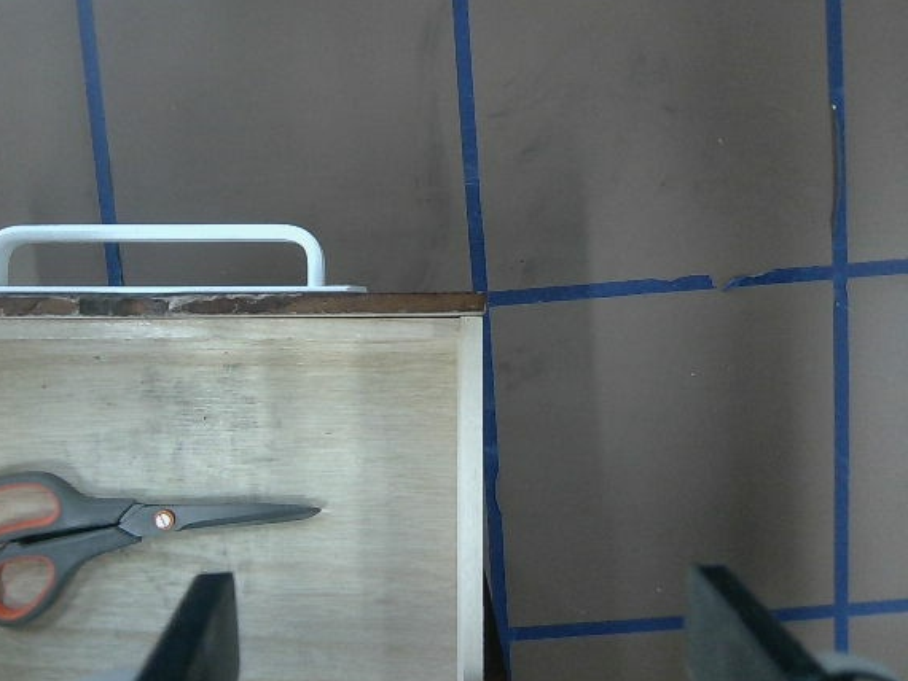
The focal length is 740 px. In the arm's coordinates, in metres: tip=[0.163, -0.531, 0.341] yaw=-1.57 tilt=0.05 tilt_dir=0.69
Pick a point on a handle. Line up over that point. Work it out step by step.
Handle: at (7, 508)
Going straight down, the gripper lands at: (439, 399)
Error right in the picture: about -0.227 m
Error up in the picture: about -0.054 m
Picture right, in the arm's axes = (cos(yaw), sin(yaw)) = (cos(-1.57), sin(-1.57)) = (0.001, -1.000)
Picture up, in the arm's axes = (-sin(yaw), cos(yaw)) = (1.000, 0.001)
Move = error right * picture right + error up * picture up = -0.227 * (0.001, -1.000) + (-0.054) * (1.000, 0.001) = (-0.054, 0.227) m
Target = tip + move = (0.163, -0.531) + (-0.054, 0.227) = (0.109, -0.304) m
Distance to move = sqrt((-0.054)^2 + 0.227^2) = 0.233 m
Lined up already (within 0.02 m)? 0.233 >= 0.02, so no
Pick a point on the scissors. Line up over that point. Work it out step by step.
Scissors: at (53, 527)
Going straight down, the gripper lands at: (439, 399)
Error right in the picture: about -0.201 m
Error up in the picture: about -0.063 m
Picture right, in the arm's axes = (cos(yaw), sin(yaw)) = (cos(-1.57), sin(-1.57)) = (0.001, -1.000)
Picture up, in the arm's axes = (-sin(yaw), cos(yaw)) = (1.000, 0.001)
Move = error right * picture right + error up * picture up = -0.201 * (0.001, -1.000) + (-0.063) * (1.000, 0.001) = (-0.063, 0.201) m
Target = tip + move = (0.163, -0.531) + (-0.063, 0.201) = (0.100, -0.330) m
Distance to move = sqrt((-0.063)^2 + 0.201^2) = 0.211 m
Lined up already (within 0.02 m)? 0.211 >= 0.02, so no
